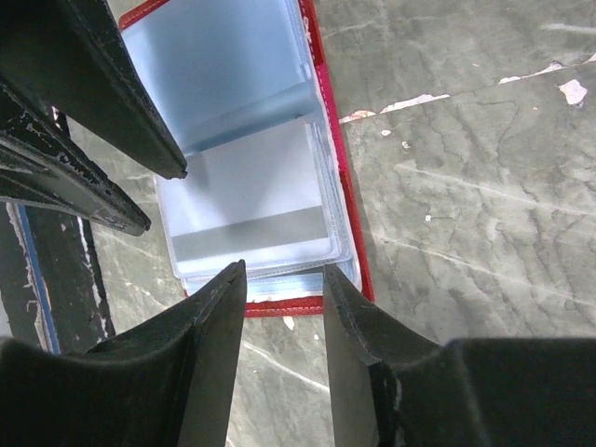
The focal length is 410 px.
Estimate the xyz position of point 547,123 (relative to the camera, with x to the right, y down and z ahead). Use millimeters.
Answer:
(81, -32, 130)

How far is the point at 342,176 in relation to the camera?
0.16 metres

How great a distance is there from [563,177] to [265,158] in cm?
10.8

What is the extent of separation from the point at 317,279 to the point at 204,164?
0.07 metres

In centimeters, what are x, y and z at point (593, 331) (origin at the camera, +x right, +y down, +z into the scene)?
(9.9, 3.6, 13.4)

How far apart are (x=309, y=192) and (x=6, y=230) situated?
0.26 m

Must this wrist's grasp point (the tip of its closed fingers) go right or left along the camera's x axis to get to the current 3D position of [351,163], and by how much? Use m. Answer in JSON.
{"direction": "right", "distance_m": 0.027}

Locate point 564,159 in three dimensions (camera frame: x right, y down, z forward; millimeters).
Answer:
(86, -21, 129)

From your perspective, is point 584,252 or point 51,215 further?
point 51,215

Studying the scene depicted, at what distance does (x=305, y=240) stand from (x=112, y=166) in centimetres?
13.5

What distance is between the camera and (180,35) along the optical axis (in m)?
0.18

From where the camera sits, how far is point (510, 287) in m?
0.14

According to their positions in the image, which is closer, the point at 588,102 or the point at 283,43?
the point at 588,102

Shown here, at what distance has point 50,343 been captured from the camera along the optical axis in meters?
0.29

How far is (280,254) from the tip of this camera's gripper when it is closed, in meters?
0.03

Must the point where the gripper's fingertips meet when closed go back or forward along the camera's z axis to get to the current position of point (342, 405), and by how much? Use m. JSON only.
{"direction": "back", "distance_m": 0.070}

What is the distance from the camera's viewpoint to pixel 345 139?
0.16m

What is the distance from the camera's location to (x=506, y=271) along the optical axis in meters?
0.14

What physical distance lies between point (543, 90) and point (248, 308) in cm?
15.0

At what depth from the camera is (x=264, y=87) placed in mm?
166

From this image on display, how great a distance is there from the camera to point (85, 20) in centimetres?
11.5

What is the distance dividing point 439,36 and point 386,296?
10.0 centimetres

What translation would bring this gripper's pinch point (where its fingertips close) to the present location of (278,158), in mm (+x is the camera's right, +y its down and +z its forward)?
(-2, -45, 19)

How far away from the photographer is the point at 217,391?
0.317ft

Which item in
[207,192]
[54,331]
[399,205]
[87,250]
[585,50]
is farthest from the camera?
[54,331]

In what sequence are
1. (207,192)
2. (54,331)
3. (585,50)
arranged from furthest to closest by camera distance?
1. (54,331)
2. (207,192)
3. (585,50)

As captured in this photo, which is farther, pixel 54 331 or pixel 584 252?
pixel 54 331
